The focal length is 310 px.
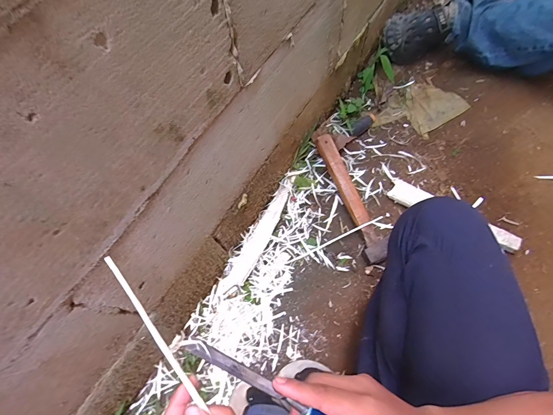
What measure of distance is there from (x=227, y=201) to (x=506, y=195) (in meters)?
0.620

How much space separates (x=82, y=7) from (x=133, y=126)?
9.5 centimetres

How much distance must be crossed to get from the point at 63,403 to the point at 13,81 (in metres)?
0.415

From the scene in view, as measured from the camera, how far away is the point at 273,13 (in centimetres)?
36.4

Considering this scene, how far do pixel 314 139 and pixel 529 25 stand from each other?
0.563m

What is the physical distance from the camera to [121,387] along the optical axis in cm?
52.6

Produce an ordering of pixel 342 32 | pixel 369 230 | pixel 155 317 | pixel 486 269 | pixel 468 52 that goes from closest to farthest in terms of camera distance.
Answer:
pixel 486 269
pixel 155 317
pixel 342 32
pixel 369 230
pixel 468 52

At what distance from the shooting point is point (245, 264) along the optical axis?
66.2cm

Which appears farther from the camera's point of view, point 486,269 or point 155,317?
point 155,317

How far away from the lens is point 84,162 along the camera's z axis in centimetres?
24.1

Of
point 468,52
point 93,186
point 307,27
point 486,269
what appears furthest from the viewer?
point 468,52

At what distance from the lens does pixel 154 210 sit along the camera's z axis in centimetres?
35.4

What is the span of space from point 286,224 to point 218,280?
0.199 meters

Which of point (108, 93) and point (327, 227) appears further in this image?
point (327, 227)

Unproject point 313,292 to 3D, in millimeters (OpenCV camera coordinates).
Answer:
(77, 179, 647)

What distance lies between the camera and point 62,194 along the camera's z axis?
0.238 m

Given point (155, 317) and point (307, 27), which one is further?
point (155, 317)

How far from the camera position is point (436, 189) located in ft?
2.401

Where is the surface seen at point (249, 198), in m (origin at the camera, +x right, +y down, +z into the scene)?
(-0.053, -0.017, 0.603)

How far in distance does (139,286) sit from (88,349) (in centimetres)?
9.3

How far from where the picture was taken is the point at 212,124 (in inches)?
14.61

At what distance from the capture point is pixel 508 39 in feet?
2.486

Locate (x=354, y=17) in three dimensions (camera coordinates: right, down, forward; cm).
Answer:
(15.7, -38.1, 61.8)
